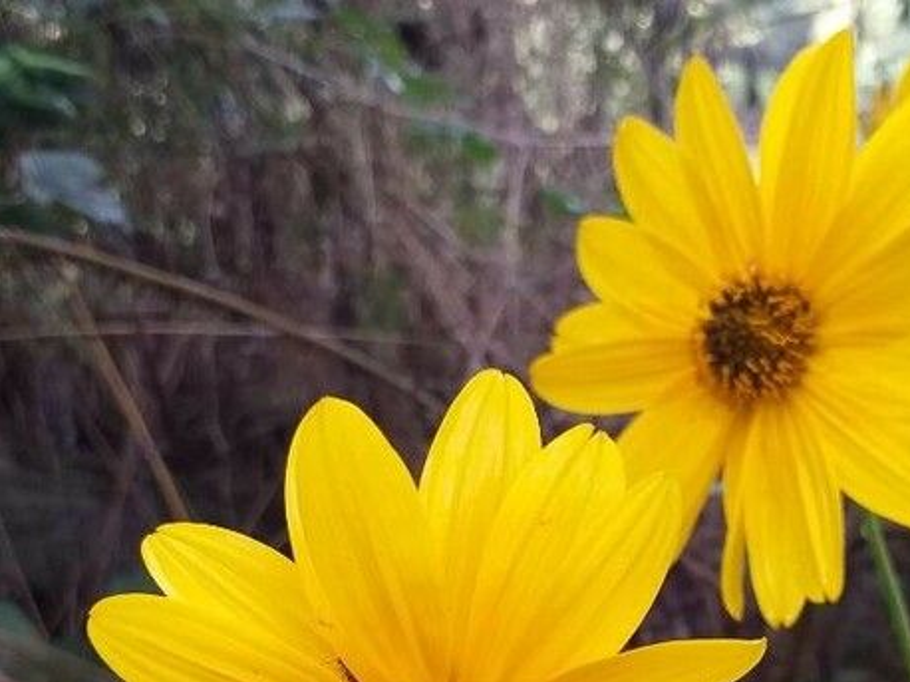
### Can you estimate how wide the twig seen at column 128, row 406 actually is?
0.3 centimetres

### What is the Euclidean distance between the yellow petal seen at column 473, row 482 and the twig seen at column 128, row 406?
15.3 centimetres

